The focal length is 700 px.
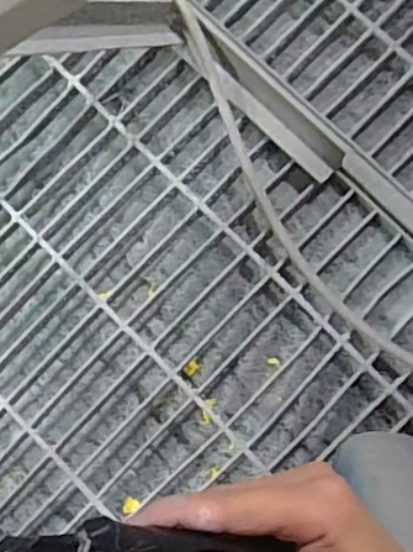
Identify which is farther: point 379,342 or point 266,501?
point 379,342

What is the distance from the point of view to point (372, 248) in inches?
37.45

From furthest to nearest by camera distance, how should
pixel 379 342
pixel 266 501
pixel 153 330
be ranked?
pixel 153 330 → pixel 379 342 → pixel 266 501

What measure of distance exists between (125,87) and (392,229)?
416 mm

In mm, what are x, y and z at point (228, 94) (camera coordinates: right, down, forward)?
(31, -239, 980)

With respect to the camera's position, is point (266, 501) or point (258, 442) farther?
point (258, 442)

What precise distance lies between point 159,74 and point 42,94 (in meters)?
0.169

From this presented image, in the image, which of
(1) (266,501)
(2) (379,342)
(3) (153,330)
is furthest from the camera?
(3) (153,330)

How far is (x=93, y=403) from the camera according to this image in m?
0.986

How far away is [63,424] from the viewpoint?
1005 mm

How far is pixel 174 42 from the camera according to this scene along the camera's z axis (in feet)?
3.262

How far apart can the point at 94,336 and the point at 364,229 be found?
0.405 meters

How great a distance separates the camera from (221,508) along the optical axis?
0.906 ft

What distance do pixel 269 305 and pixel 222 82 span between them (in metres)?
0.303

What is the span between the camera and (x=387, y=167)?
37.85 inches

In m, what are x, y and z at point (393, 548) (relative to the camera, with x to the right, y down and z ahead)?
(0.085, 0.123, 0.302)

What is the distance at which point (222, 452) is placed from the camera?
0.947 meters

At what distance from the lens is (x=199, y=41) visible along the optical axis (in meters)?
0.969

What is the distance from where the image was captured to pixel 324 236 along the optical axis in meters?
0.956

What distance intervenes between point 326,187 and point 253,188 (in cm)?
9.9

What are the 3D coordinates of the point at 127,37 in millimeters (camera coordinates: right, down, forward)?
(-105, -315, 1000)

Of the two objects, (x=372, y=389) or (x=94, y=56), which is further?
(x=94, y=56)

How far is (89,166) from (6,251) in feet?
0.600
